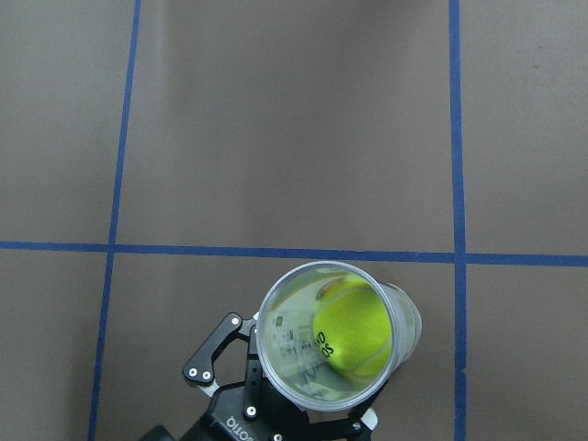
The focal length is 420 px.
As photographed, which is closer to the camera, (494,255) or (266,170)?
(494,255)

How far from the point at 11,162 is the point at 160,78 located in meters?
0.254

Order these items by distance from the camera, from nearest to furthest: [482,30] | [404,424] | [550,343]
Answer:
[550,343]
[404,424]
[482,30]

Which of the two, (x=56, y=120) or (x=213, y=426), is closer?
(x=213, y=426)

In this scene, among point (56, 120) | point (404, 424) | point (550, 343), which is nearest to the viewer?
point (550, 343)

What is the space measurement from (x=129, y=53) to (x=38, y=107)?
0.158 meters

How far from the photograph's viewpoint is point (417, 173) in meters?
0.428

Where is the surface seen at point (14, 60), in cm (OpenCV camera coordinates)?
(-41.4, -23.5, 62.4)

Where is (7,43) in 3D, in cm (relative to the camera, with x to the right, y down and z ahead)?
(-43.0, -26.4, 63.3)

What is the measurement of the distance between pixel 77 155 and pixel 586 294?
59.5cm

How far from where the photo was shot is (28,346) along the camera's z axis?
0.539m

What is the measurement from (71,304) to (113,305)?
0.064 m

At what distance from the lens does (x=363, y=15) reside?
0.471 m

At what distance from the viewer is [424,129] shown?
1.420 feet

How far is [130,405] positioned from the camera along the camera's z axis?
1.591 ft

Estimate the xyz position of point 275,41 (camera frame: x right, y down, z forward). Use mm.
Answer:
(-22, -209, 499)

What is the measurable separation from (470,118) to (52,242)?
52.4cm

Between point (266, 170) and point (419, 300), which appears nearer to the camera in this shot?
point (419, 300)

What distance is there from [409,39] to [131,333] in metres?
0.454

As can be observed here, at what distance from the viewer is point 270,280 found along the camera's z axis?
45.8cm

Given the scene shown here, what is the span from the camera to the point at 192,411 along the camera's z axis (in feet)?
1.515

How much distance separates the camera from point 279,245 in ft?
1.510

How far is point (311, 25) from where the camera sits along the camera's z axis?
0.488 metres
